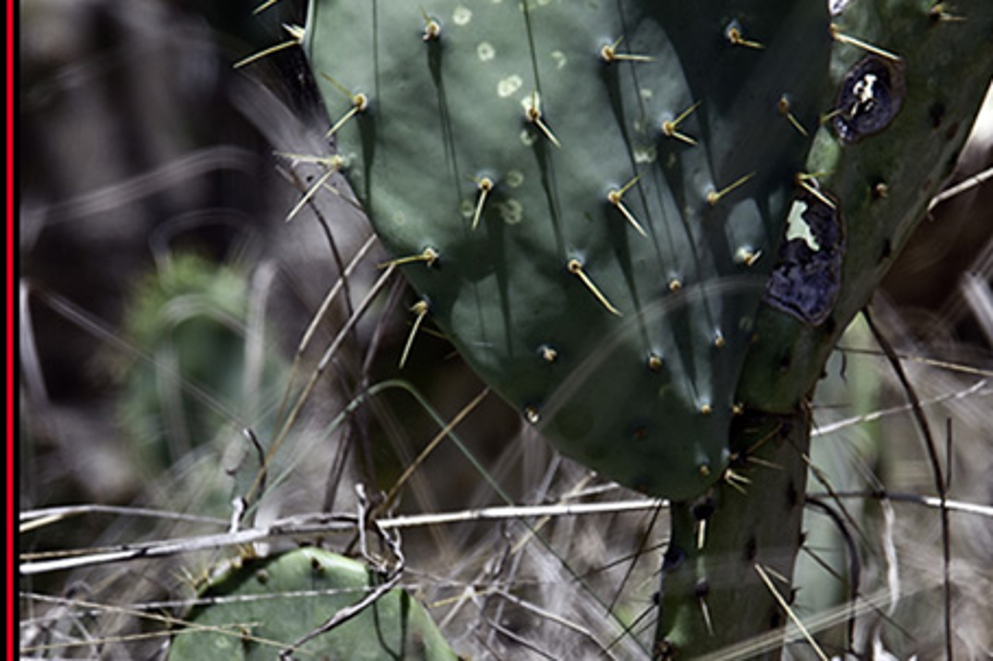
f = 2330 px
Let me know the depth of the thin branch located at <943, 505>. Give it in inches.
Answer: around 26.7 in
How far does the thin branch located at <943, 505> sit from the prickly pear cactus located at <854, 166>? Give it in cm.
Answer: around 10.4 cm
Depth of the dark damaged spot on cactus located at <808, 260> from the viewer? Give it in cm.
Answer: around 65.7 cm
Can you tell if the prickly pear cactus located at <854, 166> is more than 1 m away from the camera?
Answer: no
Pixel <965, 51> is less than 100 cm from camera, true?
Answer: yes
